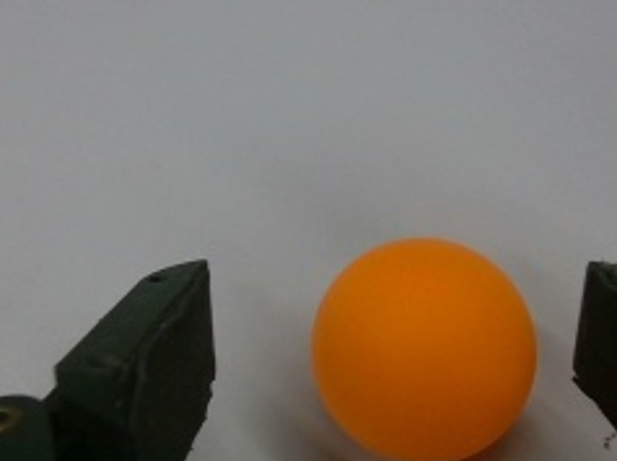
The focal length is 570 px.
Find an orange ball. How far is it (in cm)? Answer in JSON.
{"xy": [426, 348], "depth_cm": 8.6}
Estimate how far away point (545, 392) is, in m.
0.12
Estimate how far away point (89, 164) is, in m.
0.15
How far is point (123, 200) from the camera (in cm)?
14.6
